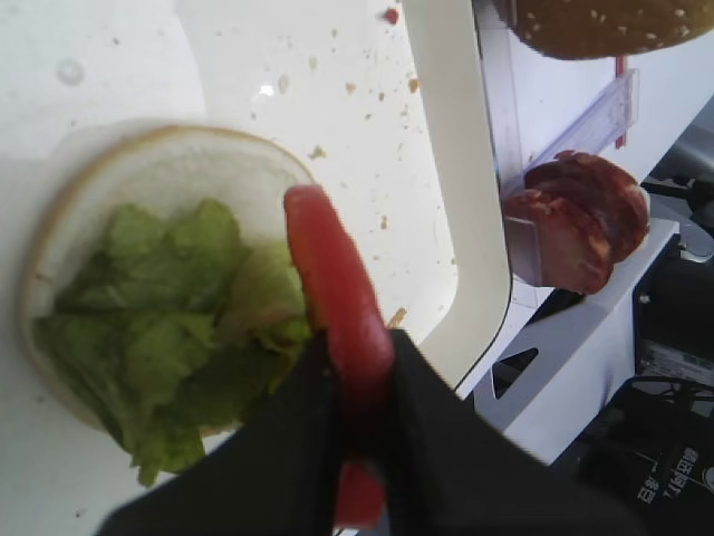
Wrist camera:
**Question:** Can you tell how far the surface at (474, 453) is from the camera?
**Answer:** 7.0 cm.

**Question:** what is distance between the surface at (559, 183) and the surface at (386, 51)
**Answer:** 10.4 cm.

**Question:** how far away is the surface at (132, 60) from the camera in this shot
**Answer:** 13.7 cm.

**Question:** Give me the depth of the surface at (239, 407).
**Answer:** 12.3 cm.

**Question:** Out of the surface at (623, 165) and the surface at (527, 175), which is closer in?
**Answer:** The surface at (527, 175).

